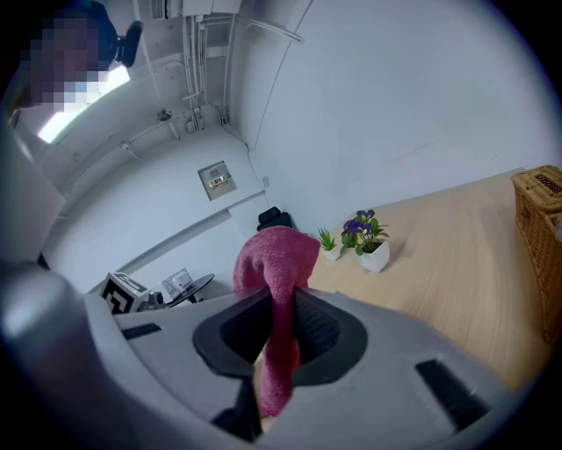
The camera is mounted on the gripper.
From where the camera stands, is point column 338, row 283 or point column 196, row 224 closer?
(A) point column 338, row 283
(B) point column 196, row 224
A
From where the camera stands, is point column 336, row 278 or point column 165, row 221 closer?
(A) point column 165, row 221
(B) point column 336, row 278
B
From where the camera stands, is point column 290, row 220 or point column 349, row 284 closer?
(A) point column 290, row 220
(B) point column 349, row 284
B
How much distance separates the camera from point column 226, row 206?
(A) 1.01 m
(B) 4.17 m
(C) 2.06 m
C
